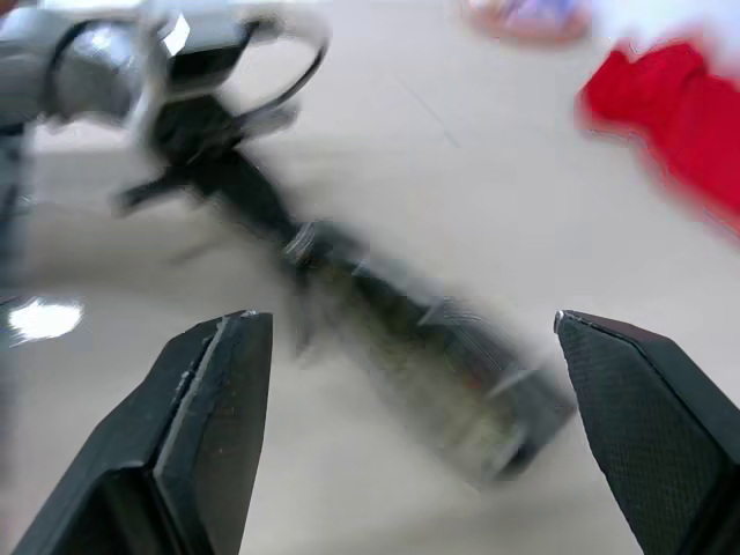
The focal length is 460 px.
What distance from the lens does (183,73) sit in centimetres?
21.9

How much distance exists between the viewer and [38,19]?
10.06 inches

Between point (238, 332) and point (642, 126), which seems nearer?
point (238, 332)

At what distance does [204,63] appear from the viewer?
220 millimetres

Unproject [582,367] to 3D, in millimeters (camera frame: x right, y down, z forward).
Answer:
(44, 18, 92)

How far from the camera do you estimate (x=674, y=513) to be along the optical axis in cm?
6.5

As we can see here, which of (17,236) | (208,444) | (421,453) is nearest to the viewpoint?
(208,444)

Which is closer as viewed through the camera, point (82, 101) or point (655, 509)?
point (655, 509)

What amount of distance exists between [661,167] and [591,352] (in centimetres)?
48.4

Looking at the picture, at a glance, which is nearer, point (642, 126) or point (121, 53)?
point (121, 53)

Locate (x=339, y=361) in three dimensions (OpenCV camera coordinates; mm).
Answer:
(-14, 49, 264)

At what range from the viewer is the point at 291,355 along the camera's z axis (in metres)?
0.266

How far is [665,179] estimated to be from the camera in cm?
45.2

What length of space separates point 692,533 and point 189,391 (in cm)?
7.2

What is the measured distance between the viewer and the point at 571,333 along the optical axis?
97 millimetres

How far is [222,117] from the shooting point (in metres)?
0.257

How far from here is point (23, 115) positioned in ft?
0.955

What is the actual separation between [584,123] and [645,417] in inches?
21.03

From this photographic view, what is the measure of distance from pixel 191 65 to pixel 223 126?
42 millimetres

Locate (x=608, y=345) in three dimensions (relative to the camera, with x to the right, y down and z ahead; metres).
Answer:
(0.044, 0.012, 0.081)

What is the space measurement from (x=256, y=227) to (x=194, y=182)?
46mm

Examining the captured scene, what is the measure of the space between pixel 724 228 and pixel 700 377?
1.438ft

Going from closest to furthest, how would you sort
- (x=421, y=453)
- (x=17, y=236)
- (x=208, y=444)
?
(x=208, y=444)
(x=421, y=453)
(x=17, y=236)
